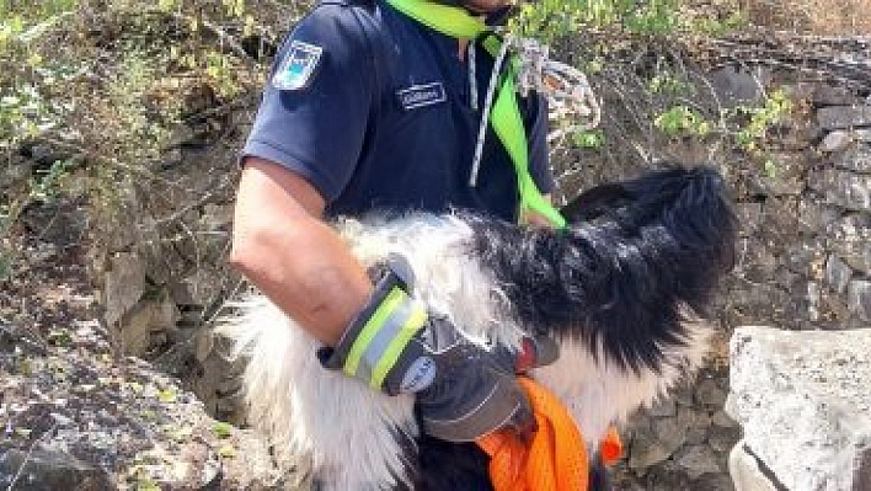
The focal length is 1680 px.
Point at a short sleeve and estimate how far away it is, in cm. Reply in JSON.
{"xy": [316, 100], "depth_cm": 185.6}
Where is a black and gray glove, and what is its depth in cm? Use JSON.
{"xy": [434, 364], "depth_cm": 185.3}
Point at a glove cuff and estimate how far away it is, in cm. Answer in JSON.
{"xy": [384, 337], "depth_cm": 182.2}
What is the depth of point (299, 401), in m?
1.91
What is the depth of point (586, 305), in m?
1.96
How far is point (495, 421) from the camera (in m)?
1.89
